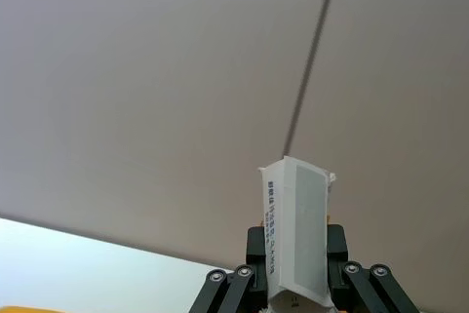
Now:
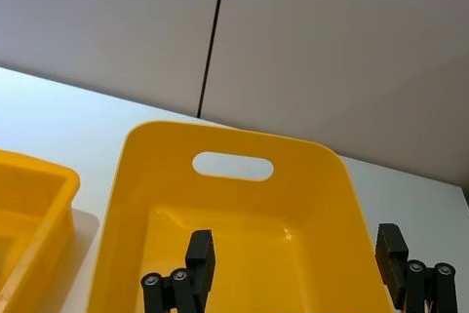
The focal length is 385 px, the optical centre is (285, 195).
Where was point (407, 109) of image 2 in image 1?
[439, 263]
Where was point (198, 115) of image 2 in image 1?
hidden
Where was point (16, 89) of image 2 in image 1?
[109, 258]
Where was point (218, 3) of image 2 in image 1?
hidden
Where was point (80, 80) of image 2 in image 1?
[158, 246]
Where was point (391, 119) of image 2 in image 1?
[426, 271]
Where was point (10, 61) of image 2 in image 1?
[104, 234]
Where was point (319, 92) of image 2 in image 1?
[361, 251]
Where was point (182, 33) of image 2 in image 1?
[248, 210]
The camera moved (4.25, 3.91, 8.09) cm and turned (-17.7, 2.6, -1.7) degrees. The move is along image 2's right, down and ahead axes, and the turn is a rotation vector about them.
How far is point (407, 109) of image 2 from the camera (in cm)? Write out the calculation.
In image 1: (439, 263)
Lens distortion: small
Corrected for the turn = (439, 263) rotated by (17.7, -2.6, 1.7) degrees = (418, 147)
Disparity in y = 147 - 109 = 38 px
Pixels from centre = 147 - 195 = -48 px
Depth = (focal length * move down - pixels from centre * move ahead) / disparity = (385 * 3.91 - (-48) * 8.09) / 38 = (1505.35 - (-388.32)) / 38 = 1893.67 / 38 = 49.8 cm
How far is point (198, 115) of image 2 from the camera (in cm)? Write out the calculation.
In image 1: hidden, so can't triangulate
Estimated depth ≈ 52.0 cm
